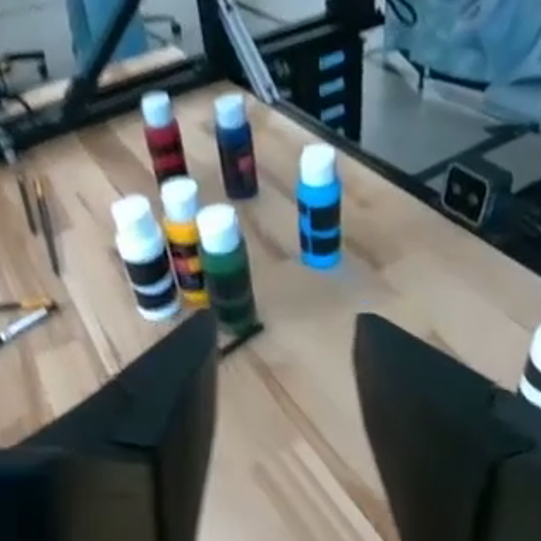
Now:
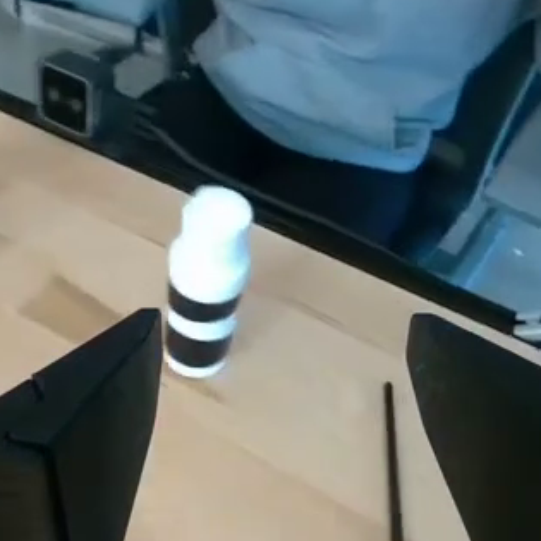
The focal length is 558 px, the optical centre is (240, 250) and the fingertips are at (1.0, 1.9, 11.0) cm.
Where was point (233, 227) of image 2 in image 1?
out of view
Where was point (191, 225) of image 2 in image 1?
out of view
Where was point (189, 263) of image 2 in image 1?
out of view
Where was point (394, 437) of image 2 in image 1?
out of view
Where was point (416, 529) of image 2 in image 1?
out of view
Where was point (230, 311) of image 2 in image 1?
out of view
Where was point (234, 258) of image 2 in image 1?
out of view
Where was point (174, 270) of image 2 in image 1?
[534, 350]
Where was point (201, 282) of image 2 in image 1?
out of view
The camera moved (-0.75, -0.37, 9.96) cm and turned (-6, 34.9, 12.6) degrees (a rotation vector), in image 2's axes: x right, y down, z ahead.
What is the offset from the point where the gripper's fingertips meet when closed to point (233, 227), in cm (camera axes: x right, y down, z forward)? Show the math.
Match in image 1: out of view, so can't triangulate
Depth by eye ≈ 21.3 cm
Right of the camera = (x - centre x) * depth / focal length = (233 - 240) * 21.3 / 558 = -0.3 cm
Down from the camera = (y - centre y) * depth / focal length = (227 - 250) * 21.3 / 558 = -0.9 cm
From the fingertips = (right, down, depth) - fingertips = (-0.3, -0.9, 21.3) - (1.0, 1.9, 11.0) = (-1.3, -2.8, 10.3) cm
Between the fingers? no
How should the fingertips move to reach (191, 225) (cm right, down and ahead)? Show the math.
Match in image 1: out of view, so can't triangulate
Depth by eye ≈ 21.5 cm
Right of the camera = (x - centre x) * depth / focal length = (191 - 240) * 21.5 / 558 = -1.9 cm
Down from the camera = (y - centre y) * depth / focal length = (225 - 250) * 21.5 / 558 = -1.0 cm
From the fingertips = (right, down, depth) - fingertips = (-1.9, -1.0, 21.5) - (1.0, 1.9, 11.0) = (-2.9, -2.9, 10.5) cm
Between the fingers? no
